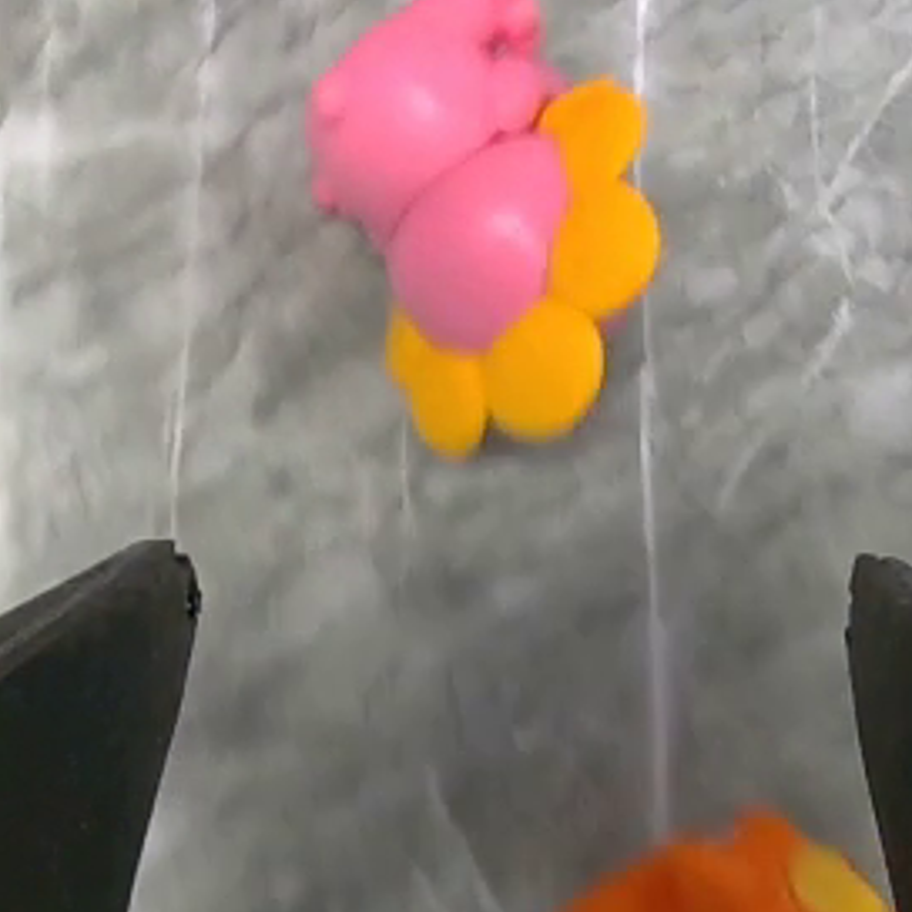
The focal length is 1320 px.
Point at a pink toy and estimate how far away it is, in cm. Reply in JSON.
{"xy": [481, 172], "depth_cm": 17.7}
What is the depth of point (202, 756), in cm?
19.6
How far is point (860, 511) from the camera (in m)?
0.23
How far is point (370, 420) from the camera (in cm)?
20.9
